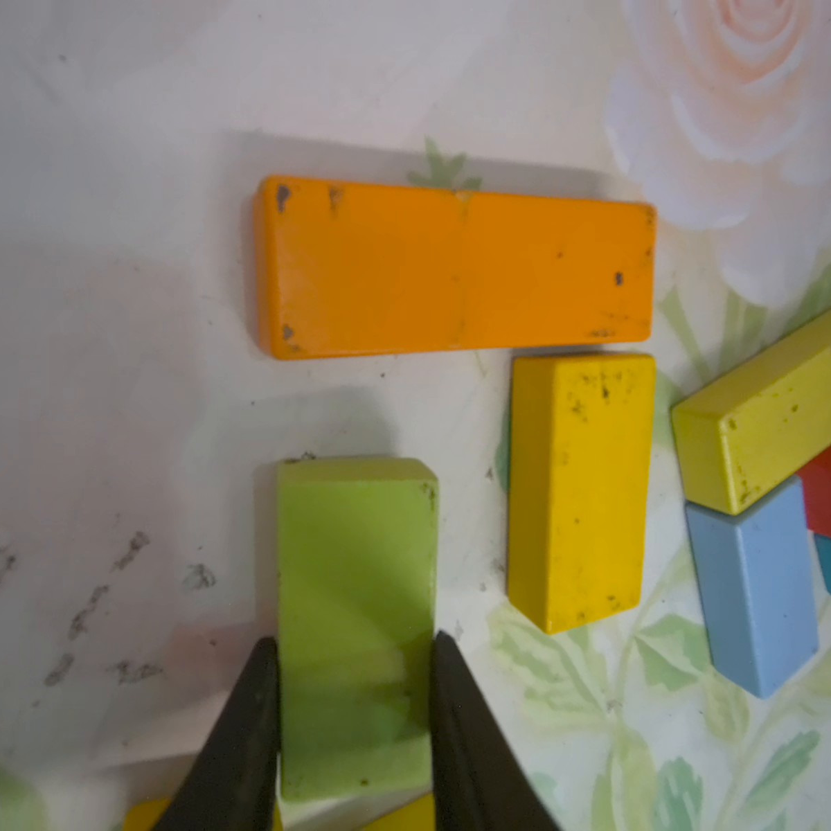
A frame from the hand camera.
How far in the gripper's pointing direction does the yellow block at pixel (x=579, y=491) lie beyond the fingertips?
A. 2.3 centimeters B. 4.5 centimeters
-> A.
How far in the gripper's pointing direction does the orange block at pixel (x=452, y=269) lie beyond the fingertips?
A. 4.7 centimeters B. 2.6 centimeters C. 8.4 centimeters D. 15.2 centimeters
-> B.
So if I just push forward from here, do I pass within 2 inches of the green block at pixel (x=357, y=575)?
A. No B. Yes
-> B.
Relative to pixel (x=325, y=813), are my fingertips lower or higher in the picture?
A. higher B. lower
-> A.
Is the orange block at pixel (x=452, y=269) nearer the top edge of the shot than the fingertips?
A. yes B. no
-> A.
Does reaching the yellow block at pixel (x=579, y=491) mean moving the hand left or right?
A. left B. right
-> B.
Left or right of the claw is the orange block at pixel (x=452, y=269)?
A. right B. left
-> A.
